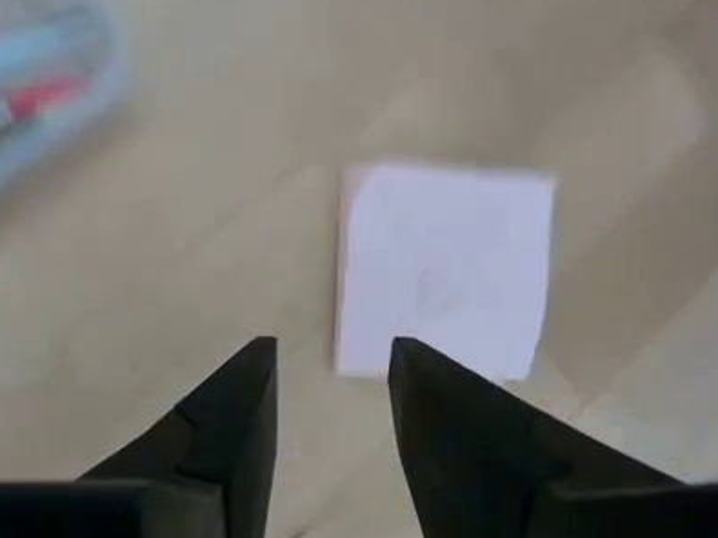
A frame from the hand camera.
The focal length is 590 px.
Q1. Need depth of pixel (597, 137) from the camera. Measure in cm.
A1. 26.1 cm.

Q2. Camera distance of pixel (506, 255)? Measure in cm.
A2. 24.0 cm.

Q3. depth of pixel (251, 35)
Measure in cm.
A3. 21.0 cm.

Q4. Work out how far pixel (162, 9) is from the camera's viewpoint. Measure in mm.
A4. 199 mm.

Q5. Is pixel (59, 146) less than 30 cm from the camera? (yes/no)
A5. Yes.

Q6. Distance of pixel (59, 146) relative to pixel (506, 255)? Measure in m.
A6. 0.170 m.

